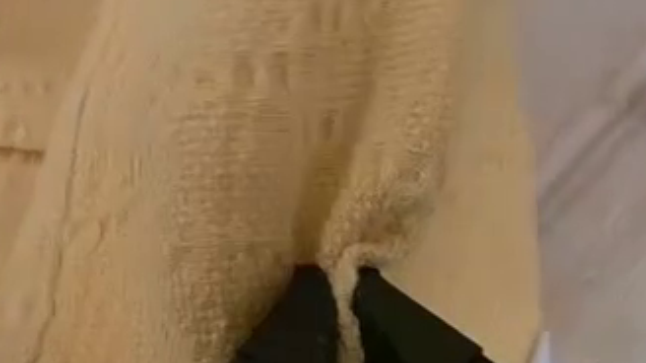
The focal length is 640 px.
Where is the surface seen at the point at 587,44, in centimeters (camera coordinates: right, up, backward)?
(9.8, 5.1, -24.8)

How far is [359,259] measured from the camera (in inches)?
4.10

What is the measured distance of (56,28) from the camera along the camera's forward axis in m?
0.187

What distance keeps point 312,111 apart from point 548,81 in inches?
6.16

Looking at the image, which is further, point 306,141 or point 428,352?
point 306,141

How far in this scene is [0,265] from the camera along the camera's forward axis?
16.5cm

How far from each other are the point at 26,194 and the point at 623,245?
194 mm

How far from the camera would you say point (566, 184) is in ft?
0.751

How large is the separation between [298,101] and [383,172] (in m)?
0.019

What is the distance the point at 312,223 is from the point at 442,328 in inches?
1.36

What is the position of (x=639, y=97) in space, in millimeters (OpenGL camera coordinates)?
(115, 31, -246)

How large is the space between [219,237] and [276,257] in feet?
0.033

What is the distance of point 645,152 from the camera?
23.9 cm

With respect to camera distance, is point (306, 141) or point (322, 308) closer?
point (322, 308)

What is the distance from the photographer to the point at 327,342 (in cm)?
7.5

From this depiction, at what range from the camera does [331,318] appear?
0.083 metres

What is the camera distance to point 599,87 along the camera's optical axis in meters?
0.243

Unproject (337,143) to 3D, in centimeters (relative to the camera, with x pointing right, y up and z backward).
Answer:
(0.2, 0.7, -11.0)

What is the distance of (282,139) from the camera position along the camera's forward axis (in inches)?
4.20

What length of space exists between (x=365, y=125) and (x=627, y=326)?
0.153 meters
